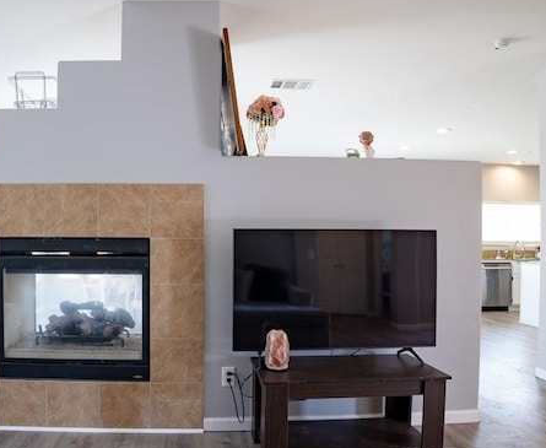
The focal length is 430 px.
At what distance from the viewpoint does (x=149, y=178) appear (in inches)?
108

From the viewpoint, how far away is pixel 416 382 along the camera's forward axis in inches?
94.6

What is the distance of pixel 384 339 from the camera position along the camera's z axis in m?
2.68

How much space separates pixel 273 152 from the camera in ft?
24.2

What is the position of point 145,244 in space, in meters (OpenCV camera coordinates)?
(-0.81, 0.13, 2.69)

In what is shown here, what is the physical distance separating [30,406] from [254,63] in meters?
3.16

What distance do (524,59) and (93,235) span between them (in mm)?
3763

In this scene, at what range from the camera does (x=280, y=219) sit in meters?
2.83

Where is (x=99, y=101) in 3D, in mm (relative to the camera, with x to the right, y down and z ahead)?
(-1116, -786, 2758)

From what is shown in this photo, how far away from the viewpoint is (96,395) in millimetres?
2621

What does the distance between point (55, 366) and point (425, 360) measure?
242 cm

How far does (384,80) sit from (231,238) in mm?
2466

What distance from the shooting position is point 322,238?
2618 millimetres

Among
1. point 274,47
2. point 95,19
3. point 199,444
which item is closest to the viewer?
point 199,444

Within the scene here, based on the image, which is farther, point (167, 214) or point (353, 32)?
point (353, 32)

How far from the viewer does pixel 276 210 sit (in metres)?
2.83

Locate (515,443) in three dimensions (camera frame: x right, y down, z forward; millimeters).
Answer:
(1479, 1348, 2707)

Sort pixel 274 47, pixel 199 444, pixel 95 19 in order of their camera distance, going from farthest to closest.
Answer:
pixel 274 47 > pixel 95 19 > pixel 199 444

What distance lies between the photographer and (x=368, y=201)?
2.92 metres

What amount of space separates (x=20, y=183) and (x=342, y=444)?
251 cm

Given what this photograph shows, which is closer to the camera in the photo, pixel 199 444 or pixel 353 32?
pixel 199 444

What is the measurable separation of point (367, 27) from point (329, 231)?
1621mm

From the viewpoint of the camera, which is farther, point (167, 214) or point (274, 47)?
point (274, 47)
